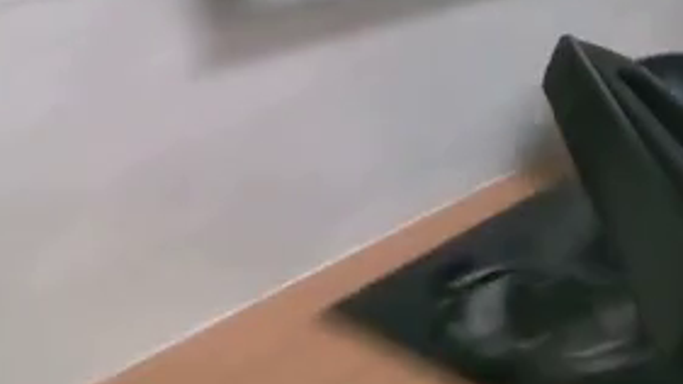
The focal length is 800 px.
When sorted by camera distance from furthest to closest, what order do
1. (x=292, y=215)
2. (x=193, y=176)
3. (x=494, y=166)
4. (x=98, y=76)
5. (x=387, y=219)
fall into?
1. (x=494, y=166)
2. (x=387, y=219)
3. (x=292, y=215)
4. (x=193, y=176)
5. (x=98, y=76)

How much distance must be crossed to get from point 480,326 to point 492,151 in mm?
477

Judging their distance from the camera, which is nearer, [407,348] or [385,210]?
[407,348]

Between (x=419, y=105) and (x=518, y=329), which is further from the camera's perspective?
(x=419, y=105)

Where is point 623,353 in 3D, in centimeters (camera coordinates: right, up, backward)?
(28.9, -16.7, -91.8)

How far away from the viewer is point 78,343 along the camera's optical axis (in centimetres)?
81.5

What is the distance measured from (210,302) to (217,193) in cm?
13.7

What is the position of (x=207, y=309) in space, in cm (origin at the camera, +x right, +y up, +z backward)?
(-16.2, -13.9, -94.3)

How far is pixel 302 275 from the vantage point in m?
1.060

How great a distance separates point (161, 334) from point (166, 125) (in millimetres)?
245

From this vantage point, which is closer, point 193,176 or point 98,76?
point 98,76

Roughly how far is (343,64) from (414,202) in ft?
0.967

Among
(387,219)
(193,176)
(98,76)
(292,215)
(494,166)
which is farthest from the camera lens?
(494,166)

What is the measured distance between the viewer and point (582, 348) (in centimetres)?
91.9

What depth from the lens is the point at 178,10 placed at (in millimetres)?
787

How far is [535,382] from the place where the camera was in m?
0.858

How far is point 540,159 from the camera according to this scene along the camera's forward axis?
1465 mm

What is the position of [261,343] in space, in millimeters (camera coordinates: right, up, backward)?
(-94, -167, -900)

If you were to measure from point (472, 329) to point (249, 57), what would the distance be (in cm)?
39.1

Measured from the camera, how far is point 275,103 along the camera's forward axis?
93.3 centimetres

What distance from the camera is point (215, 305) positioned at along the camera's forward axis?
95.2 centimetres

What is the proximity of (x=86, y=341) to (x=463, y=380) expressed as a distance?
15.33 inches

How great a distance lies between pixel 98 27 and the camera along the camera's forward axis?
2.367ft
